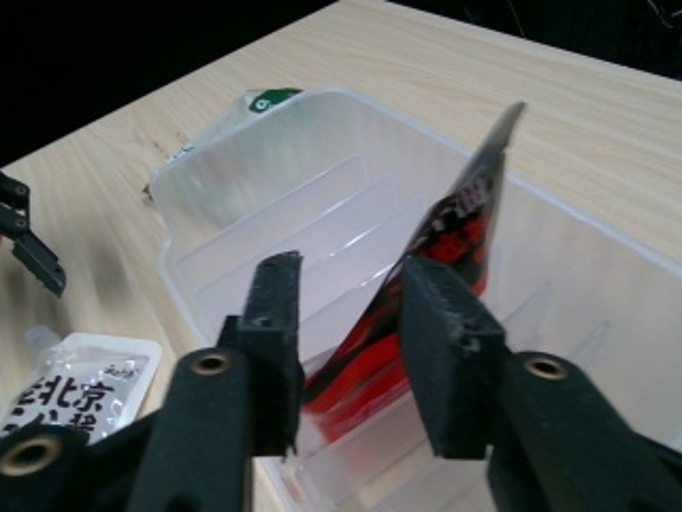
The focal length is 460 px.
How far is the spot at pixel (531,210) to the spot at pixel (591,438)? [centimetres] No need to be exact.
They're about 15 cm apart.

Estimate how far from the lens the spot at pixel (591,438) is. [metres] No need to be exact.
The camera is 0.06 m from the spot at pixel (591,438).

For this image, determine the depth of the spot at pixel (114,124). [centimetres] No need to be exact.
Depth: 49 cm.

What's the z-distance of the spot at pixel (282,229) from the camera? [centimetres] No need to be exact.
The camera is 26 cm from the spot at pixel (282,229).

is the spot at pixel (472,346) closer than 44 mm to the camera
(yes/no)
no

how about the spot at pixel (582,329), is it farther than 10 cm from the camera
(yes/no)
yes

